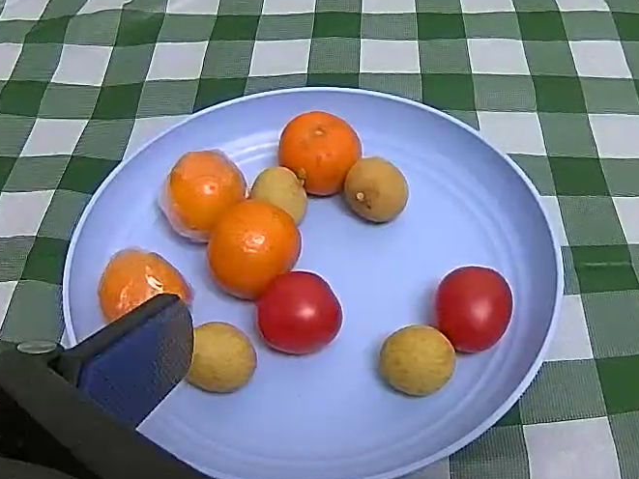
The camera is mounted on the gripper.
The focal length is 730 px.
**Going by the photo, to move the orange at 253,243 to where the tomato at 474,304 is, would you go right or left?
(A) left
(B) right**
(B)

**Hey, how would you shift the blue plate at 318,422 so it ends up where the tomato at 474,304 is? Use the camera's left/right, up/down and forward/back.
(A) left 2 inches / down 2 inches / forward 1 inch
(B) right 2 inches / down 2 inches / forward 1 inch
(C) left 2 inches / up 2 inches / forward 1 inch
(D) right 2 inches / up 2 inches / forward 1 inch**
(D)

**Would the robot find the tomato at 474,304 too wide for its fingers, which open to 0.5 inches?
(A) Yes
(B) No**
(A)

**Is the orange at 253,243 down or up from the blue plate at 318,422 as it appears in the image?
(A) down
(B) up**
(B)

